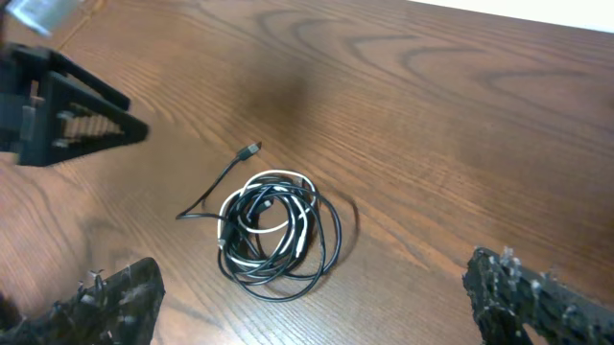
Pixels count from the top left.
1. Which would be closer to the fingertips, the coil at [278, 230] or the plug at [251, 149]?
The coil is the closer one.
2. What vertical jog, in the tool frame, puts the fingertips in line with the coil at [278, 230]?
You'd move 16.0 cm down.
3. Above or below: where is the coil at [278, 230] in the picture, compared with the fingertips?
The coil at [278, 230] appears above the fingertips in the picture.
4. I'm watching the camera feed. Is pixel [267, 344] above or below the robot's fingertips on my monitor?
In the photo, pixel [267, 344] is below the robot's fingertips.
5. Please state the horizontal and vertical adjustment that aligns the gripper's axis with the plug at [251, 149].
Shift 7.8 cm left and 8.8 cm down.
